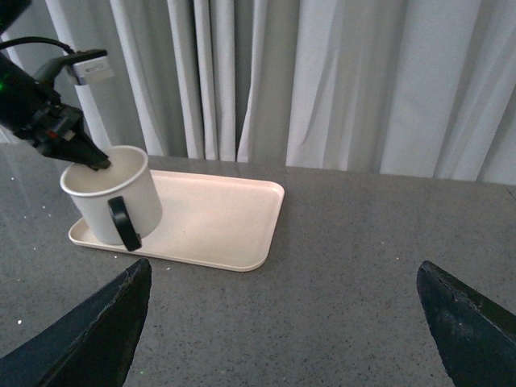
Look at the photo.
- Tell me whether the handle sits left of the fingers.
- yes
- Tell me whether the mug sits left of the fingers.
- yes
- Along the tool's pointing axis, how far past the tip is the handle? Roughly is fine. Spell it out.
- twenty-one centimetres
- What advance is still needed to bring the fingertips level with the mug? Roughly is fine. Spell it out.
- twenty-three centimetres
